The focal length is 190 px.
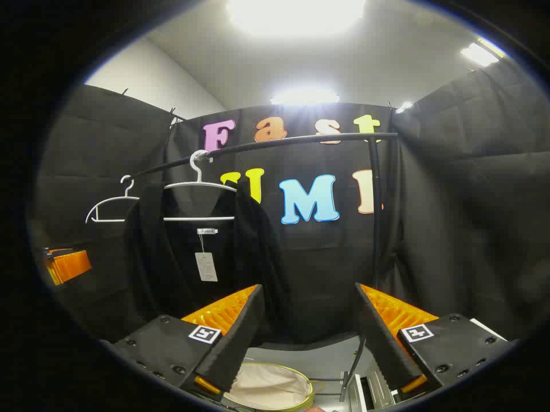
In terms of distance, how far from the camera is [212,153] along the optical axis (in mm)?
405

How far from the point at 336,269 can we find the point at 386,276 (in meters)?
0.333

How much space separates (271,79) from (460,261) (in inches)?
121.82

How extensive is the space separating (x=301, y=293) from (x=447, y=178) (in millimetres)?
1087

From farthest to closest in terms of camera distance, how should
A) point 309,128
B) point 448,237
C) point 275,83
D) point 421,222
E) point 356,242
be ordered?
1. point 275,83
2. point 309,128
3. point 356,242
4. point 421,222
5. point 448,237

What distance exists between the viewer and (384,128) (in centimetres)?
103.5

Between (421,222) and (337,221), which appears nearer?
(421,222)

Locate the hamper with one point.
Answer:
[270, 386]

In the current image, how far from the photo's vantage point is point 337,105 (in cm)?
114.3

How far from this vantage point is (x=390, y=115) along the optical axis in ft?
3.432

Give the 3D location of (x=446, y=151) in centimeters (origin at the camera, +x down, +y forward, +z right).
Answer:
(-32.7, 57.7, 83.0)

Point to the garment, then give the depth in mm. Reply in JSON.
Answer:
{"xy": [198, 257], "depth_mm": 422}

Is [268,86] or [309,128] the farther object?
[268,86]

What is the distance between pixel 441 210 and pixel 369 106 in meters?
1.037

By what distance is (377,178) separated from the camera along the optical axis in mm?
314

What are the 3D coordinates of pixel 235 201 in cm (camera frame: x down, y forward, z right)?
(-1.5, 49.2, -10.9)

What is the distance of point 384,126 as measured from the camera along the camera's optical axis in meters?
1.037

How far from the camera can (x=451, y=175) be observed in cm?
55.7

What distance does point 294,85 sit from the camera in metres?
2.263
